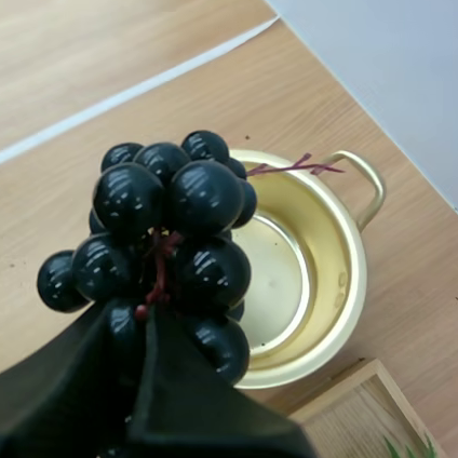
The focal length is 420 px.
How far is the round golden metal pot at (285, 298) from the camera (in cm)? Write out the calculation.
True size ≈ 14.7 cm
Opposite edges: (275, 386), (316, 176)
Apparent size = √((316 - 275)² + (386 - 176)²) = 214 px
Distance from the camera = focal length · true size / apparent size = 420 · 14.7 / 214 = 28.9 cm
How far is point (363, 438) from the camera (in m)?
0.296
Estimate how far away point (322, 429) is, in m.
0.299
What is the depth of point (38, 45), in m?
0.456
